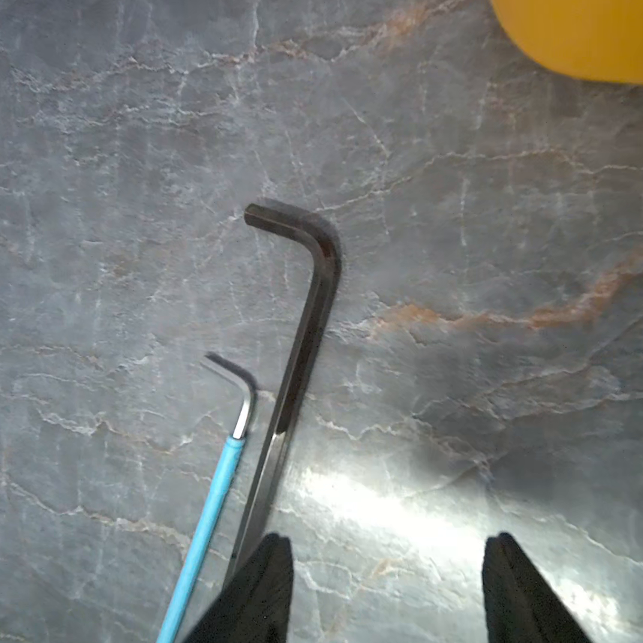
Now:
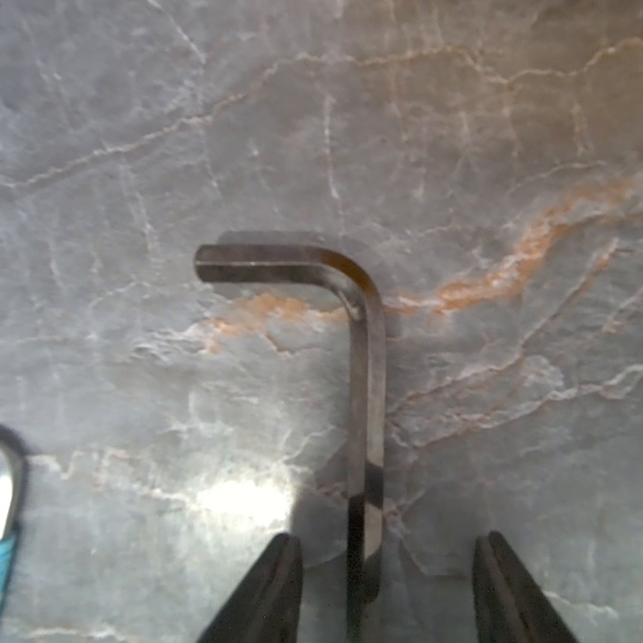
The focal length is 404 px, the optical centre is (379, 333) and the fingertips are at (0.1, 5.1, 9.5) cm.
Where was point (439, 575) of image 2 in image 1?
[513, 513]
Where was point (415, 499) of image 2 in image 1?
[500, 456]
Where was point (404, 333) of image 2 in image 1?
[503, 340]
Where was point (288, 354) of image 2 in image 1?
[422, 345]
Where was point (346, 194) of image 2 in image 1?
[471, 244]
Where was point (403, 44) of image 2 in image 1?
[520, 147]
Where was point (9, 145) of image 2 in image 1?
[269, 203]
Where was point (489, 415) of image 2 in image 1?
[560, 404]
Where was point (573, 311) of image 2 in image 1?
[631, 337]
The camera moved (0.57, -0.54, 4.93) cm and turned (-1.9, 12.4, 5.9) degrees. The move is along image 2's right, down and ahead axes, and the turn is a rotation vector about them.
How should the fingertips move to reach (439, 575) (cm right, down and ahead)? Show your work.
Match in image 1: (513, 513)
Lens distortion: small
Without the rotation = (513, 513) rotated by (1.9, -12.4, -5.9) degrees = (436, 479)
Shift in y = 479 - 575 = -96 px
Pixels from centre = 479 - 333 = 146 px
Depth = (focal length * move down - pixels from centre * move ahead) / shift = (404 * (-0.54) - 146 * 4.93) / (-96) = (-218.16 - 719.78) / (-96) = -937.94 / (-96) = 9.8 cm
Right of the camera: about 1.5 cm
Down from the camera: about 5.5 cm
From the fingertips = (right, down, depth) - fingertips = (1.5, 5.5, 9.8) - (0.1, 5.1, 9.5) = (1.4, 0.4, 0.3) cm
Between the fingers? yes
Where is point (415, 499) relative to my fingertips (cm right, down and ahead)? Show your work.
Match in image 1: (500, 456)
Lens distortion: small
Without the rotation = (500, 456) rotated by (1.9, -12.4, -5.9) degrees = (419, 429)
Shift in y = 429 - 499 = -70 px
Pixels from centre = 429 - 333 = 96 px
Depth = (focal length * move down - pixels from centre * move ahead) / shift = (404 * (-0.54) - 96 * 4.93) / (-70) = (-218.16 - 473.28) / (-70) = -691.44 / (-70) = 9.9 cm
Right of the camera: about 0.9 cm
Down from the camera: about 3.8 cm
From the fingertips = (right, down, depth) - fingertips = (0.9, 3.8, 9.9) - (0.1, 5.1, 9.5) = (0.8, -1.3, 0.4) cm
Between the fingers? maybe
